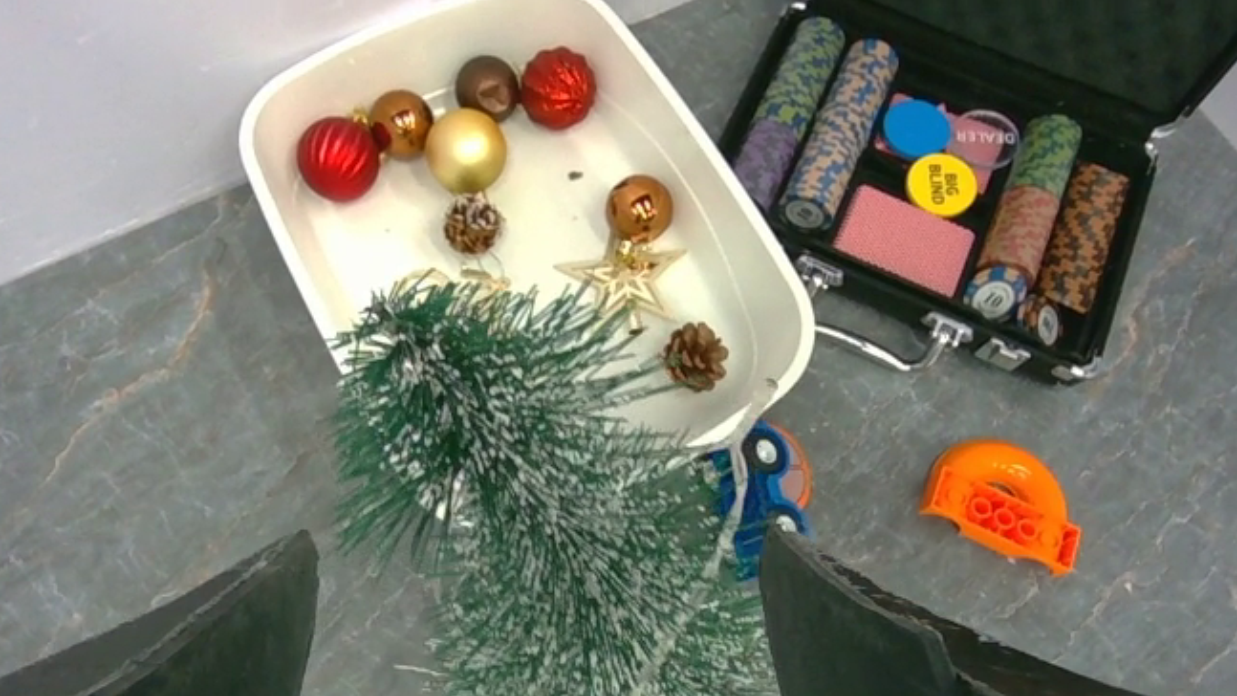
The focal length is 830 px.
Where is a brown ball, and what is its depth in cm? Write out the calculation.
Position in the image: (488, 81)
Edge pixels: (459, 74), (518, 98)
Size in the image = sqrt((518 - 459)**2 + (98 - 74)**2) = 64 px
Physical size ~ 4.5 cm
Distance = focal length * physical size / size in the image = 830 * 4.5 / 64 = 58.4 cm
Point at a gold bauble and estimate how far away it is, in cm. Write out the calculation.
Position in the image: (467, 152)
Edge pixels: (465, 109), (465, 192)
Size in the image = 192 - 109 = 83 px
Physical size ~ 5.5 cm
Distance = focal length * physical size / size in the image = 830 * 5.5 / 83 = 55.0 cm
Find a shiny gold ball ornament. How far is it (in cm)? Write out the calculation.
Position in the image: (398, 113)
Edge pixels: (388, 153), (410, 92)
Size in the image = sqrt((410 - 388)**2 + (153 - 92)**2) = 65 px
Physical size ~ 4.5 cm
Distance = focal length * physical size / size in the image = 830 * 4.5 / 65 = 57.5 cm
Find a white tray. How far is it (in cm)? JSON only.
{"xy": [354, 243], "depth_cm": 59.7}
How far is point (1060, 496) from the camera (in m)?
0.55
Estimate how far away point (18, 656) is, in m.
0.51
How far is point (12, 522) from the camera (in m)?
0.54
